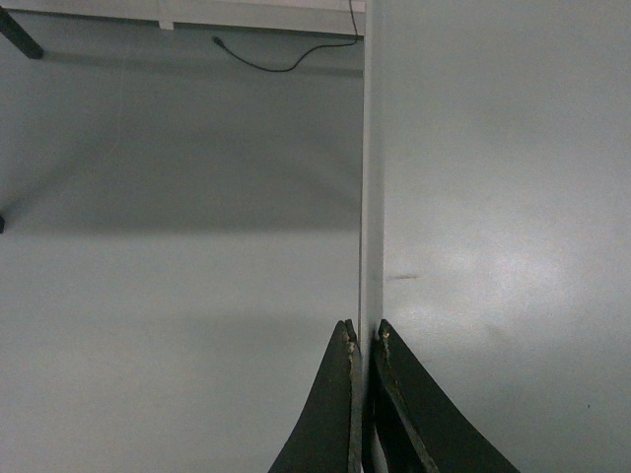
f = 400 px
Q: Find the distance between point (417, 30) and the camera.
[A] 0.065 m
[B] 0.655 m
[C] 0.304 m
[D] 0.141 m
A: D
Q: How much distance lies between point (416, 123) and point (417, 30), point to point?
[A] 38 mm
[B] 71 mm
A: A
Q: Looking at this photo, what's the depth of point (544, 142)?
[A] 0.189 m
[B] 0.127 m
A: B
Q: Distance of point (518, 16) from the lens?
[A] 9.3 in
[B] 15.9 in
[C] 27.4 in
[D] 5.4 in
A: D
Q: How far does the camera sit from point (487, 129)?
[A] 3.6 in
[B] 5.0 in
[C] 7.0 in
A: B
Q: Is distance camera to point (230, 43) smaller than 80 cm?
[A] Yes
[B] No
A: B
